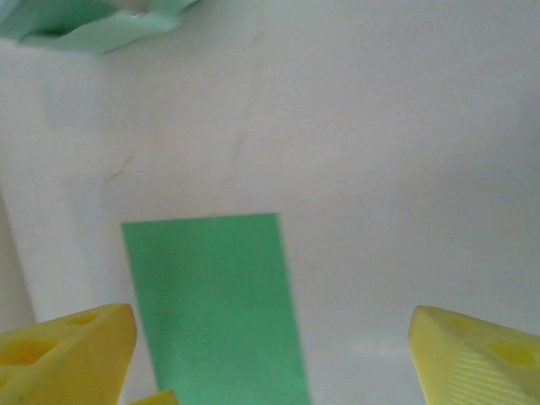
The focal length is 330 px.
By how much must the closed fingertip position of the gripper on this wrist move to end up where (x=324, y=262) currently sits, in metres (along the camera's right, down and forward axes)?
(0.029, -0.001, 0.083)

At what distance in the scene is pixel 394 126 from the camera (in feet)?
0.465

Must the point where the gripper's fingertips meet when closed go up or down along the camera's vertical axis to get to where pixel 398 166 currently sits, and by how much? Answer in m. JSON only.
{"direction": "up", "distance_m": 0.049}

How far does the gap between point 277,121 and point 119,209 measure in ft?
0.669

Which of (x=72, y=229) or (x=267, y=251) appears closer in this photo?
(x=267, y=251)

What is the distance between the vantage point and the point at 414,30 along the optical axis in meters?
0.130

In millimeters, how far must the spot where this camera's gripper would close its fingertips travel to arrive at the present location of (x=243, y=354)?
161

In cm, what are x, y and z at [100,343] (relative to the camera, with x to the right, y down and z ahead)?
(-3.9, 3.3, 7.7)

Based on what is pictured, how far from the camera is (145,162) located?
269 millimetres

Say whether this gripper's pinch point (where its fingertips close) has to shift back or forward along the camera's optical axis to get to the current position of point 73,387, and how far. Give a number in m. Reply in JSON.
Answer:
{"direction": "back", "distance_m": 0.027}

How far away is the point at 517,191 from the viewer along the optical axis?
119mm

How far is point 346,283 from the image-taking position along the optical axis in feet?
0.561

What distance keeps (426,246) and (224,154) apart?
0.127 m

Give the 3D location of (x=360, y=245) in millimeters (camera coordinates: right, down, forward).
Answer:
(45, 21, 162)

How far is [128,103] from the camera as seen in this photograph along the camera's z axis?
27.0 cm

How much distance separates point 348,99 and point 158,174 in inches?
6.56

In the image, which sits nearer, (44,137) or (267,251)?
(267,251)

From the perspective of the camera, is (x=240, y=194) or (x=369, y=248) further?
(x=240, y=194)

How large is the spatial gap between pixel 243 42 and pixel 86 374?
172 millimetres

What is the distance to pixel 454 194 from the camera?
132mm

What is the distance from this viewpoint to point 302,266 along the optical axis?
0.614ft

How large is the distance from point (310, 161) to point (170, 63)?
5.12 inches

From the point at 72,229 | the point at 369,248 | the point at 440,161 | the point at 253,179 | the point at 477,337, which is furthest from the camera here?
the point at 72,229

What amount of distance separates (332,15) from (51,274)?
526 millimetres

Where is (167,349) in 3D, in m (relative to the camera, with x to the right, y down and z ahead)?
(-0.093, 0.136, 0.305)

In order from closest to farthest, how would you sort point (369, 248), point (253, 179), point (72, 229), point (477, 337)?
point (477, 337)
point (369, 248)
point (253, 179)
point (72, 229)

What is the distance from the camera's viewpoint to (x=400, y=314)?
0.155 m
